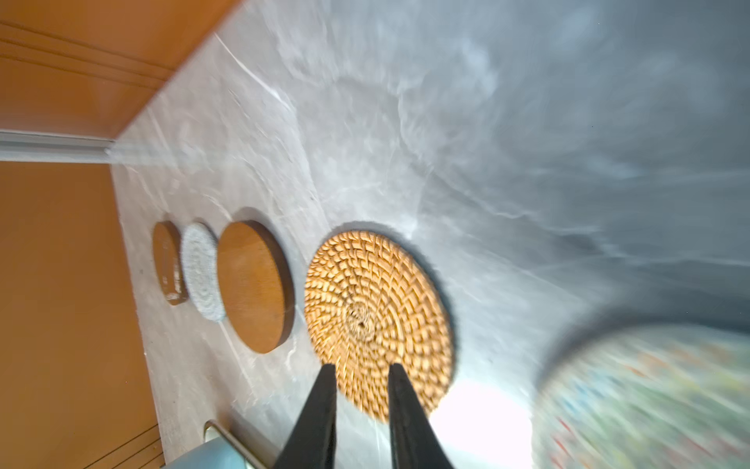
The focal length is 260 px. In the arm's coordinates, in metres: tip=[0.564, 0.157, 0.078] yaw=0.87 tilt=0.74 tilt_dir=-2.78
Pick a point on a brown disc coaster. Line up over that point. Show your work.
Brown disc coaster: pixel (376, 318)
Going straight down, the gripper lands at: (421, 325)
Offset right in the image ≈ -0.028 m
Offset up in the image ≈ -0.005 m (as if seen from straight overhead; perspective puts the point's pixel above the landing spot)
Image right, in the arm's axes = (cos(yaw), sin(yaw)) = (cos(0.87), sin(0.87)) = (0.645, 0.764)
Image up, in the arm's axes = (-sin(yaw), cos(yaw)) = (-0.764, 0.645)
Move = offset right × image right + offset up × image up = -0.028 × (0.645, 0.764) + (-0.005) × (-0.764, 0.645) = (-0.014, -0.025) m
Goal = tip + move = (0.564, 0.157) + (-0.014, -0.025) = (0.550, 0.132) m
Distance to move = √((-0.014)² + (-0.025)²) = 0.029 m
Lined up already (within 0.02 m)? 0.029 ≥ 0.02, so no
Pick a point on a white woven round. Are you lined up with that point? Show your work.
White woven round: pixel (199, 241)
Going straight down, the gripper lands at: (421, 325)
Offset right in the image ≈ -0.265 m
Offset up in the image ≈ 0.009 m
Image right, in the arm's axes = (cos(yaw), sin(yaw)) = (cos(0.87), sin(0.87)) = (0.645, 0.764)
Image up, in the arm's axes = (-sin(yaw), cos(yaw)) = (-0.764, 0.645)
Move = offset right × image right + offset up × image up = -0.265 × (0.645, 0.764) + 0.009 × (-0.764, 0.645) = (-0.178, -0.197) m
Goal = tip + move = (0.564, 0.157) + (-0.178, -0.197) = (0.386, -0.040) m
Distance to move = √((-0.178)² + (-0.197)²) = 0.266 m
Lined up (within 0.02 m)? 0.266 ≥ 0.02, so no
